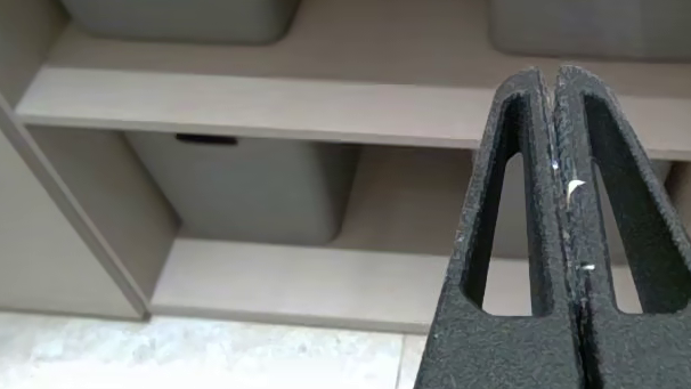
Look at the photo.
Q: Based on this photo, what's the distance between the spot at pixel 290,9 and the spot at pixel 289,73?
[A] 14.2 centimeters
[B] 7.4 centimeters
[C] 2.0 centimeters
[D] 3.9 centimeters
A: B
Q: How far away does the spot at pixel 290,9 sit from the point where this was shot?
[A] 80.6 centimeters
[B] 117.2 centimeters
[C] 55.5 centimeters
A: A
Q: Does the spot at pixel 208,326 appear deeper in the image than the spot at pixel 674,56?
[A] Yes
[B] No
A: A
Q: please estimate depth for the spot at pixel 54,306
[A] 211.7 centimeters
[B] 62.5 centimeters
[C] 115.0 centimeters
A: C
